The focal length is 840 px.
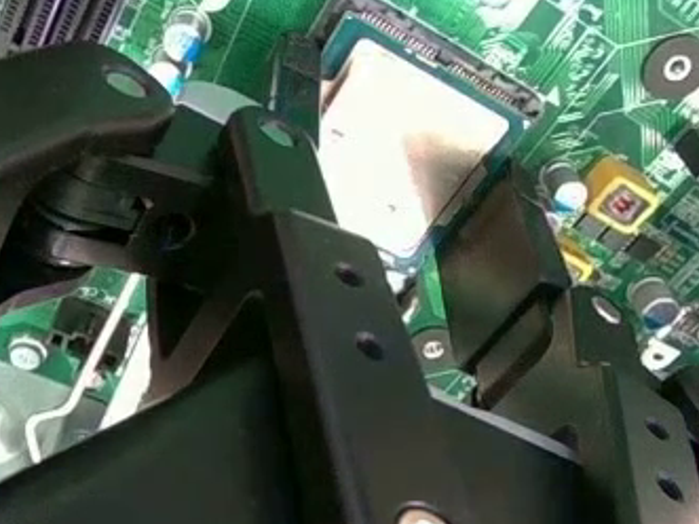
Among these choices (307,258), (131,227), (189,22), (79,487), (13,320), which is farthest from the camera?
(13,320)

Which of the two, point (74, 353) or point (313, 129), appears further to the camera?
point (74, 353)

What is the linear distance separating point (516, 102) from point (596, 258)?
0.135 ft

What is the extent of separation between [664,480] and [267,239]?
5.1cm

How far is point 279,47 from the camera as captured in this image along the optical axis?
13.7 centimetres

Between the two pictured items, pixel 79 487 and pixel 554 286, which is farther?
pixel 554 286

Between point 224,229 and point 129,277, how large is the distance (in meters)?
0.06

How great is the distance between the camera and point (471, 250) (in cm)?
15.4

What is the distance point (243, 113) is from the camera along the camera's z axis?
4.58 inches

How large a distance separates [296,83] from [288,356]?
0.212 ft

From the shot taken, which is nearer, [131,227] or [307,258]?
[307,258]

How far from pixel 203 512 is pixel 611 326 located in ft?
0.26

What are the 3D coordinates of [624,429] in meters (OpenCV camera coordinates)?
(0.031, 0.019, 0.096)

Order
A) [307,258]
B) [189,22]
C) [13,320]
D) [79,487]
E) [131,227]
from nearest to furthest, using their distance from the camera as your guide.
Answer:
[79,487], [307,258], [131,227], [189,22], [13,320]

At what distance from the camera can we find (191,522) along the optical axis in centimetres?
6.5

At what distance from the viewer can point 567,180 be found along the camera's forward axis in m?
0.15

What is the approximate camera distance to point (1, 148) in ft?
0.28

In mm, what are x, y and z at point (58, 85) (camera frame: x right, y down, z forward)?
(-35, -21, 100)

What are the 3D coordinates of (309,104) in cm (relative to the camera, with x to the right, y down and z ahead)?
(-0.6, -2.4, 13.1)

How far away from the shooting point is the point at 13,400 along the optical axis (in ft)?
0.64

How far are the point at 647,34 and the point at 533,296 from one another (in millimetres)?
51

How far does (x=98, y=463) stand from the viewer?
6.6 cm

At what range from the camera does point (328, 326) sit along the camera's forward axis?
0.08 metres
